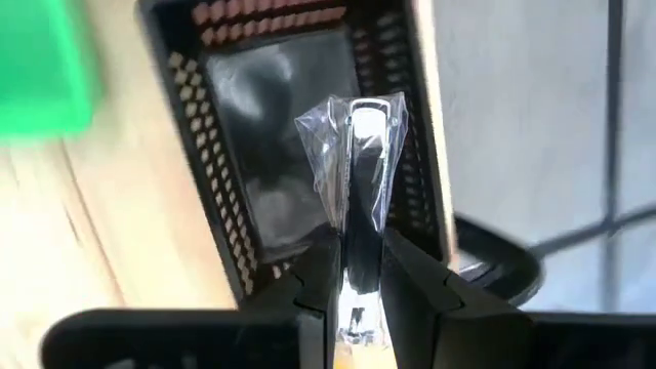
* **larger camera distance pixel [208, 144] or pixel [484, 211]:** pixel [484, 211]
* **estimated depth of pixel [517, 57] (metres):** 1.185
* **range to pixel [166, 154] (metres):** 0.182
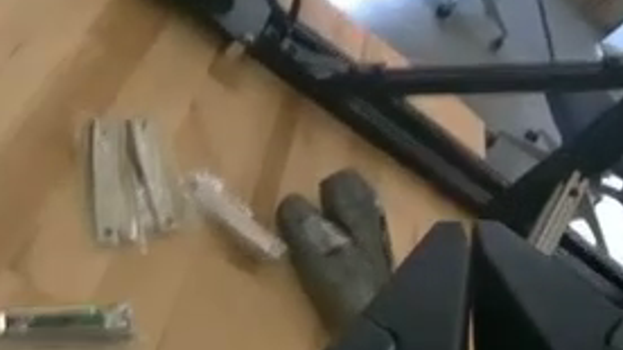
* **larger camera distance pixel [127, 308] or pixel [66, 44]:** pixel [66, 44]
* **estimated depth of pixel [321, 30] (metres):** 0.737
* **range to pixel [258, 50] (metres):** 0.628
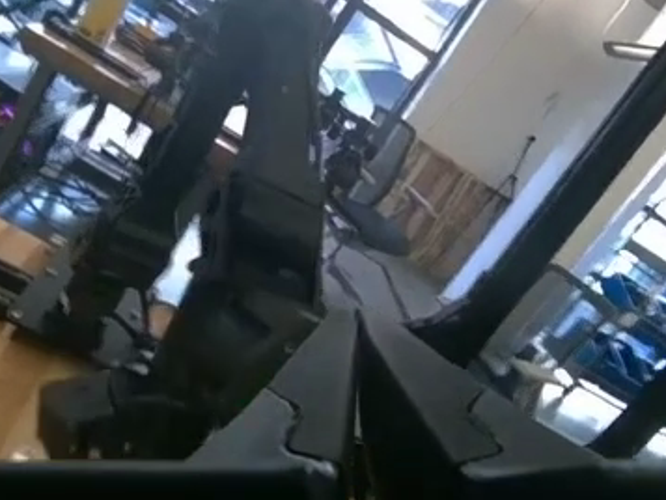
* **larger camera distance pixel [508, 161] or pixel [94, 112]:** pixel [508, 161]
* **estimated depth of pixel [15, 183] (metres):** 2.081
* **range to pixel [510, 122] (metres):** 4.712
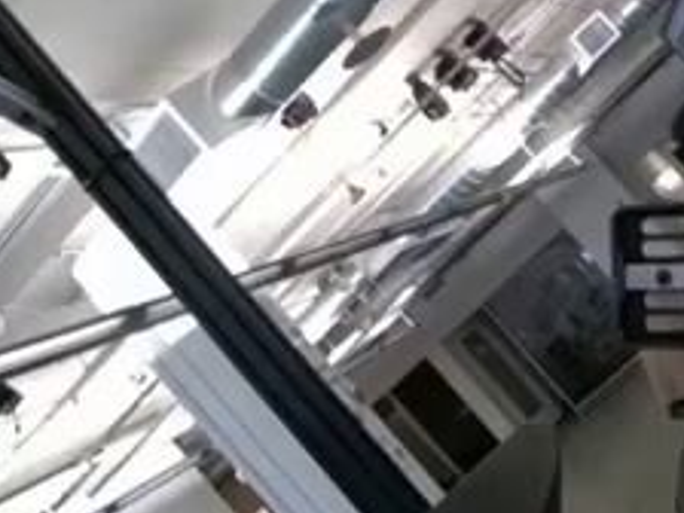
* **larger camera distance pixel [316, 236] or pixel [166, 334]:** pixel [316, 236]
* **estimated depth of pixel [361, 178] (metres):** 5.054
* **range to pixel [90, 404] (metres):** 5.565
